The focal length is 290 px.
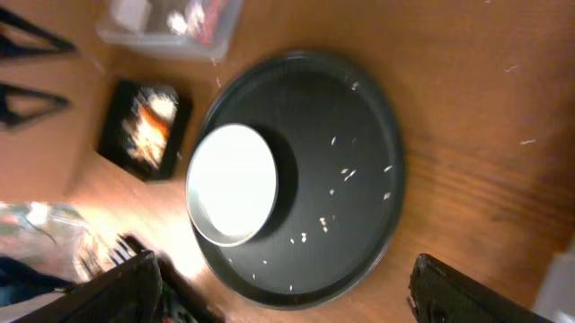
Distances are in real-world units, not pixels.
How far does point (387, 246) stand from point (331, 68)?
24.3cm

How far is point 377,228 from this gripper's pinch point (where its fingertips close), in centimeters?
27.4

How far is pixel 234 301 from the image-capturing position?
1.456 ft

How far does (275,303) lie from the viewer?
15.44 inches

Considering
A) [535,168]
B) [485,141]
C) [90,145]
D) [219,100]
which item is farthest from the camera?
[90,145]

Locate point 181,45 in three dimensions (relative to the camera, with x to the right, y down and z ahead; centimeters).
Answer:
(-18.5, -20.6, 51.7)

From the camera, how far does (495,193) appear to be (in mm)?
289

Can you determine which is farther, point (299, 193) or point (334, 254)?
point (299, 193)

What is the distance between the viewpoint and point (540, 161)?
27.4 centimetres

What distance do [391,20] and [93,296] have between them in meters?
0.424

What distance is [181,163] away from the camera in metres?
0.567

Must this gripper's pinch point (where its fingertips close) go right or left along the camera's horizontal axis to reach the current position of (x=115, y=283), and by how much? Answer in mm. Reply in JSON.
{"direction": "left", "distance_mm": 42}

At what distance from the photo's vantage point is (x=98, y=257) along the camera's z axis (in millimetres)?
678

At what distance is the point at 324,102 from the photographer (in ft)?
1.345

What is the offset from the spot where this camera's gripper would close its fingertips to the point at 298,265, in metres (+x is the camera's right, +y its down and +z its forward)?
(0.019, 0.106, 0.297)

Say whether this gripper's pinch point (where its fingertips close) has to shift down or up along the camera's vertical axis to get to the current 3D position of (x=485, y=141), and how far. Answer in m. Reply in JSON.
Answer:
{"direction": "up", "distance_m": 0.055}

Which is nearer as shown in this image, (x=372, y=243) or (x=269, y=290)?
(x=372, y=243)

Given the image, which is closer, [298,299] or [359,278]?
[359,278]

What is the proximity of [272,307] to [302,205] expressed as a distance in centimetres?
14.2

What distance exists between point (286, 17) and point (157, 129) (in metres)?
0.330

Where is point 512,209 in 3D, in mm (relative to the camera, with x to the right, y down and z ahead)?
(220, 47, 279)

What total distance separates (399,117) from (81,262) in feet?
2.625

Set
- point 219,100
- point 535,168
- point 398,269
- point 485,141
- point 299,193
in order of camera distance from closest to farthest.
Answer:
point 535,168
point 485,141
point 398,269
point 299,193
point 219,100

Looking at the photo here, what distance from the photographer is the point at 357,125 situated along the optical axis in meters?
0.378

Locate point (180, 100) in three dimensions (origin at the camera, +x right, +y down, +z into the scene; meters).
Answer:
(-0.207, -0.118, 0.575)

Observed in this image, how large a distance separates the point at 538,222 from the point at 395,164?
13.9cm

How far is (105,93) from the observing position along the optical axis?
0.804 metres
